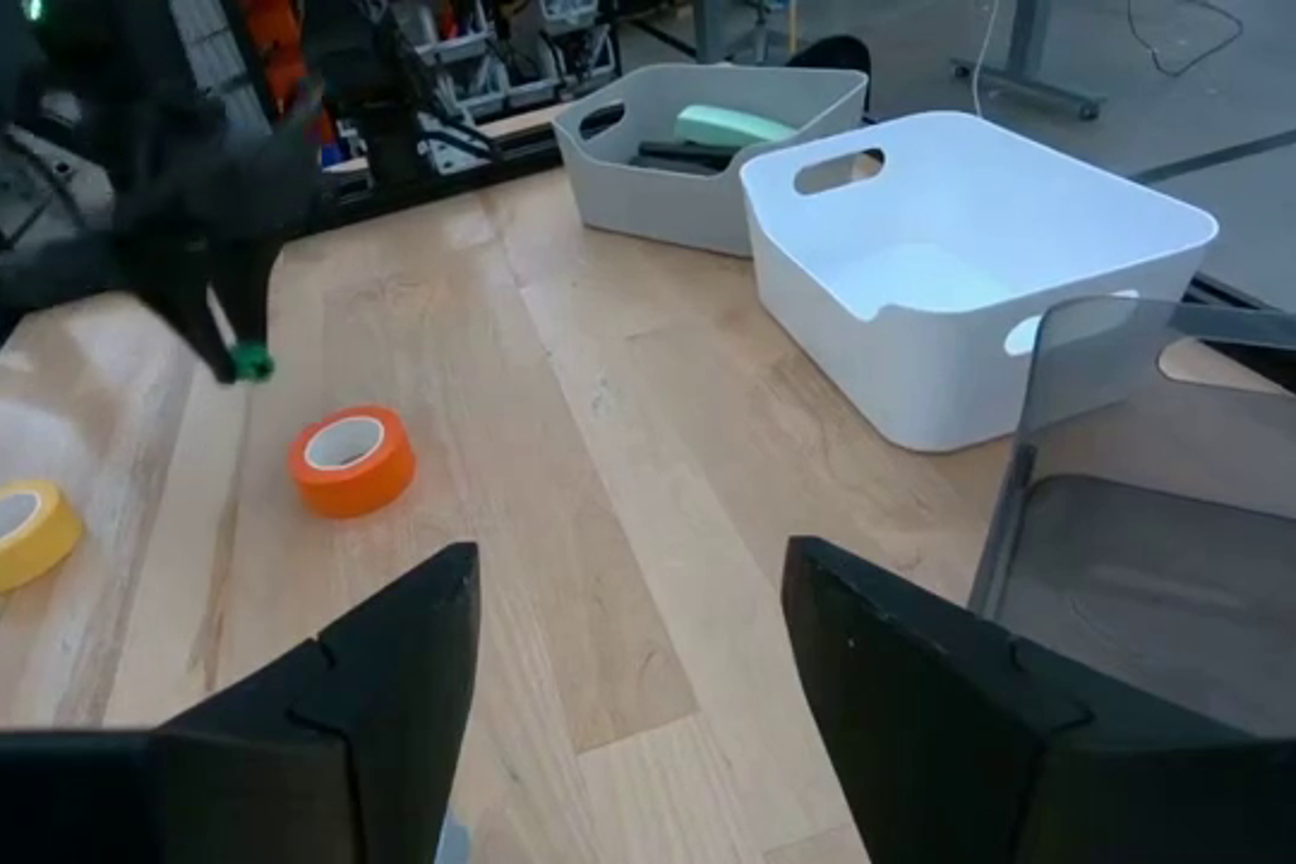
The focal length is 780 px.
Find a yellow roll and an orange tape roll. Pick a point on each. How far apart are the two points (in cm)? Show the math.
Yellow roll: at (15, 531), depth ≈ 39.1 cm
Orange tape roll: at (351, 452), depth ≈ 40.8 cm
Difference in the image plane ≈ 17.3 cm
Depth difference = 40.8 - 39.1 = 1.7 cm
Distance = √(difference in the image plane² + depth difference²) = √(17.3² + 1.7²) = 17.4 cm
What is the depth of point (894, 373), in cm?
33.4
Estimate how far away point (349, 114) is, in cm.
65.8
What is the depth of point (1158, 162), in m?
2.286
